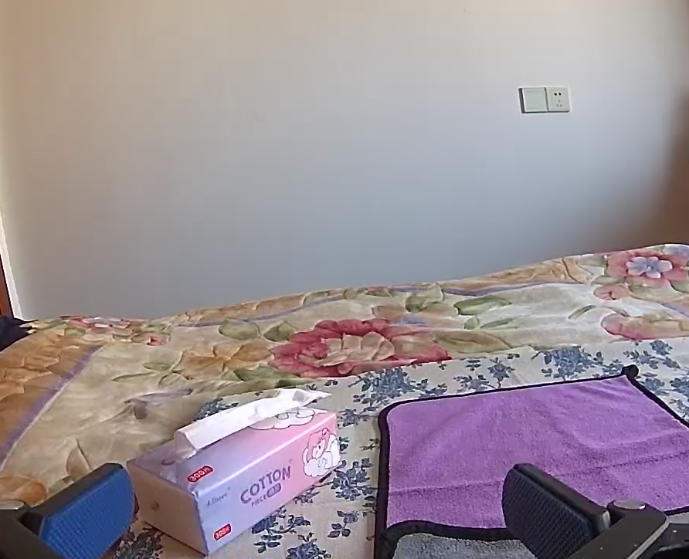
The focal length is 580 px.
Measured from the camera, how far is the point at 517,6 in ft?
5.551

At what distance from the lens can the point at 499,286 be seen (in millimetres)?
1054

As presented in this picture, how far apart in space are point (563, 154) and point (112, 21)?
5.125 feet

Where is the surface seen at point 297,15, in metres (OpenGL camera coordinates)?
(-0.141, 0.849, -1.700)

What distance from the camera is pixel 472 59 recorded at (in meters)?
1.732

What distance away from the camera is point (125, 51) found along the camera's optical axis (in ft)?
5.610

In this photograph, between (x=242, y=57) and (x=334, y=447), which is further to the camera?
(x=242, y=57)

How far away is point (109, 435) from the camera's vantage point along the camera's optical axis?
2.049 ft

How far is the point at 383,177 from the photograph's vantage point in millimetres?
1809

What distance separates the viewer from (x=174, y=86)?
5.708 ft

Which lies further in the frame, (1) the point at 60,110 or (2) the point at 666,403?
(1) the point at 60,110

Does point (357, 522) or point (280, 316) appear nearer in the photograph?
point (357, 522)

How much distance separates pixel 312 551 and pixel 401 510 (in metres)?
0.074

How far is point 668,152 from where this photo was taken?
178.0cm

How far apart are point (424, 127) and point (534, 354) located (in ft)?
4.072

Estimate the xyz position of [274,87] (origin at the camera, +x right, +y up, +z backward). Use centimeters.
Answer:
(-21.6, 61.1, -174.8)

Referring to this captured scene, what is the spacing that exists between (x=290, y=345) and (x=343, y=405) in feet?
0.972

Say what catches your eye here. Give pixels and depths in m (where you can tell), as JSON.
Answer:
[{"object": "purple towel", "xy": [539, 454]}, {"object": "floral cover", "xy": [355, 341], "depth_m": 0.899}, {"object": "pink tissue box", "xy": [238, 481], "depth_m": 0.381}]
